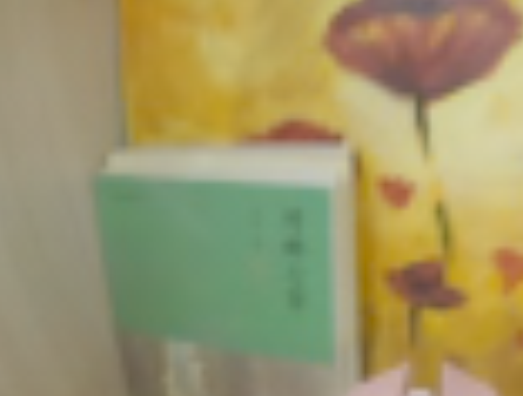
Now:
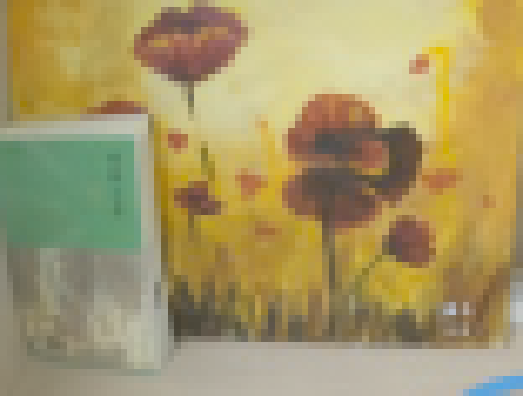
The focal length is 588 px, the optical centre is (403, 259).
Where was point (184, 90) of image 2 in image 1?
[412, 113]
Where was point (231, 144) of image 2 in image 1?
[487, 204]
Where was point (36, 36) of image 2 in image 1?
[164, 19]
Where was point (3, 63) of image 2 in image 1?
[112, 59]
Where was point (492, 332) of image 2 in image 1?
out of view
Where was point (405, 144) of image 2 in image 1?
out of view
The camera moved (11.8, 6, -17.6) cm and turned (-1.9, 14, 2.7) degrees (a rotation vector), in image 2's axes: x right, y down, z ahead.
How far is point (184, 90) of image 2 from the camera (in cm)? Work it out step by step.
In image 1: (412, 113)
Lens distortion: too large to triangulate
Depth ≈ 48.0 cm
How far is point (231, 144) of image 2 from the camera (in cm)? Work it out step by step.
In image 1: (487, 204)
Lens distortion: too large to triangulate
Depth ≈ 49.9 cm
